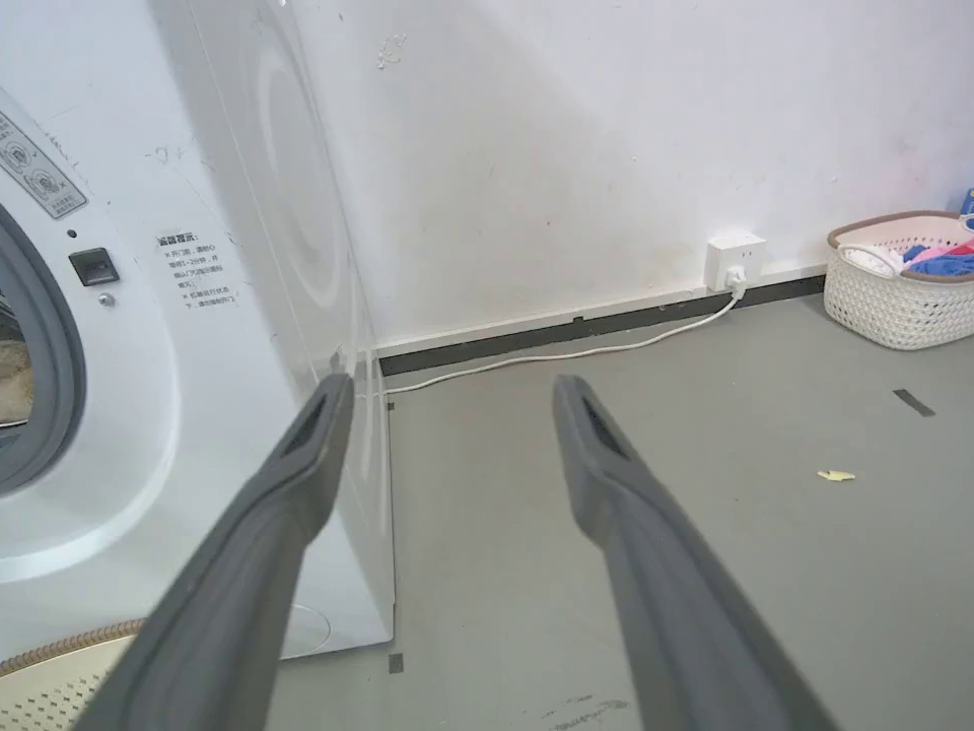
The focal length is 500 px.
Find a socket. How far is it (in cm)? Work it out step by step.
Pixel: (739, 250)
Edges: (705, 261), (762, 261)
Span in pixels = 762 − 705 = 57 px
Real span ≈ 10.5 cm
Distance = focal length × real span / span in pixels = 500 × 10.5 / 57 = 92.1 cm
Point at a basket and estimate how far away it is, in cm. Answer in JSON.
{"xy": [910, 311], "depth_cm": 82.5}
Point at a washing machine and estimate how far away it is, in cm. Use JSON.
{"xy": [66, 191], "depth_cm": 29.6}
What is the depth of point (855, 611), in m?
0.552
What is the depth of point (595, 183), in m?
0.902
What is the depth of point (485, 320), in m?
1.035
